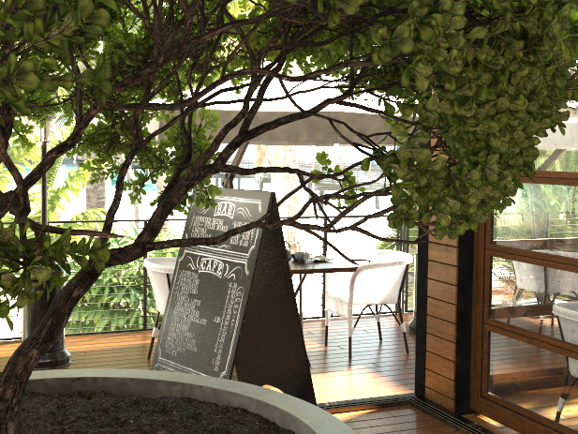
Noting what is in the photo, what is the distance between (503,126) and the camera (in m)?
1.12

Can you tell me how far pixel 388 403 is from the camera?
533 centimetres

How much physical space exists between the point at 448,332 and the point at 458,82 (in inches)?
171

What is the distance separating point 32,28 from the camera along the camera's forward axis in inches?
30.2

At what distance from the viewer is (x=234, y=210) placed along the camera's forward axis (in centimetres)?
468

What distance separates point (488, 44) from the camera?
104cm

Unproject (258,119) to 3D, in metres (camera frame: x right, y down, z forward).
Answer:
(-0.19, -0.61, 5.16)

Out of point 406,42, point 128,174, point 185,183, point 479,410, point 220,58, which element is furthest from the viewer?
point 128,174

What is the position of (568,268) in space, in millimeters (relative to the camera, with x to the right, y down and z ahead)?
(1466, 269, 4415)

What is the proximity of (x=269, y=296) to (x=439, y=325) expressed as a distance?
1183 millimetres

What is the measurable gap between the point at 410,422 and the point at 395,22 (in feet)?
14.0

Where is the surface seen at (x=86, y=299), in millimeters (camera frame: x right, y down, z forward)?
(-2844, 1156, 11658)

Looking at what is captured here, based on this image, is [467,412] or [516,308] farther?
[467,412]

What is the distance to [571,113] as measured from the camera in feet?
14.3

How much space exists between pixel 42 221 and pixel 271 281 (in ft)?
7.30

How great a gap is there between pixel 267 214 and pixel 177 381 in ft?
3.31

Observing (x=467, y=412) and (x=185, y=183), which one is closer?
(x=185, y=183)

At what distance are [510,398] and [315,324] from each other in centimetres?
306

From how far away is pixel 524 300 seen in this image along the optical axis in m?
4.76

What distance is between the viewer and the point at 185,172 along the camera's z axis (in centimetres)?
288

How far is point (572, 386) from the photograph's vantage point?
442 centimetres

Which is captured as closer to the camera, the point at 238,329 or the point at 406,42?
the point at 406,42

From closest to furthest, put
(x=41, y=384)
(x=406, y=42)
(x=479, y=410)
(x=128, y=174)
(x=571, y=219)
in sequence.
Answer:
(x=406, y=42), (x=41, y=384), (x=571, y=219), (x=479, y=410), (x=128, y=174)
